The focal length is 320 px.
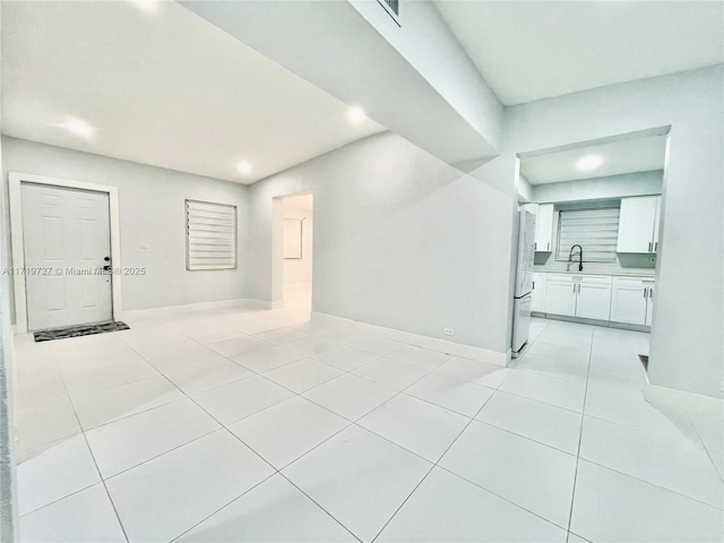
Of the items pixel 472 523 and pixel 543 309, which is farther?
pixel 543 309

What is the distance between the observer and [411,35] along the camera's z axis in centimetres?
190

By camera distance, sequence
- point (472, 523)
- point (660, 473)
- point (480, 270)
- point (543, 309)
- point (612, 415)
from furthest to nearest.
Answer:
point (543, 309), point (480, 270), point (612, 415), point (660, 473), point (472, 523)

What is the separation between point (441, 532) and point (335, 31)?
2537 millimetres

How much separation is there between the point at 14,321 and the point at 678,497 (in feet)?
22.3

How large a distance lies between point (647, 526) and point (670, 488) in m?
0.39

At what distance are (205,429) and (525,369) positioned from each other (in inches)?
118

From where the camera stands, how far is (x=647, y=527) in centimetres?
156

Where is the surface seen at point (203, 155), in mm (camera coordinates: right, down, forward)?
(-2416, -1762, 4879)

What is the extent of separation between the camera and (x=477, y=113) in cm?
273

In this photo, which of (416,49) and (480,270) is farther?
(480,270)

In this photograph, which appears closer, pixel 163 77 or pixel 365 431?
pixel 365 431

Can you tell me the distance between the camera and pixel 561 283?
5535 mm

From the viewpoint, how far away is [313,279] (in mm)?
5359

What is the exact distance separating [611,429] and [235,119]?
458 centimetres

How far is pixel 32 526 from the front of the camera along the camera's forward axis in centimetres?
150

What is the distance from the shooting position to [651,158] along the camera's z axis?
4254 millimetres

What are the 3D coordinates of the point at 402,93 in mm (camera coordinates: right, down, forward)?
(273, -1210, 2180)

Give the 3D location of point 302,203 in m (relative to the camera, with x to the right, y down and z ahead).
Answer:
(-1.57, -1.81, 8.47)

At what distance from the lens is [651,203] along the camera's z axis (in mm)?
4906

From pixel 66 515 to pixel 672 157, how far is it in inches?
181

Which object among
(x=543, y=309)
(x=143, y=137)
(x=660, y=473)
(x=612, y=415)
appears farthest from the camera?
(x=543, y=309)

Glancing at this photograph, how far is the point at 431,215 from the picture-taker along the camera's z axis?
3908 mm
